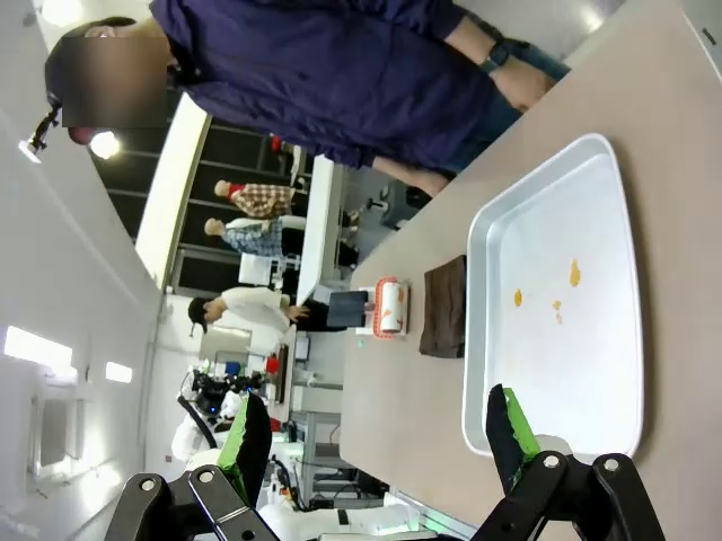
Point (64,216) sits 2.40 metres from the camera.
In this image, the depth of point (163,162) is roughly 5.78 metres.
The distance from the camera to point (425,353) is 0.73 metres.
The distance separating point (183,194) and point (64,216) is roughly 3.62 metres.
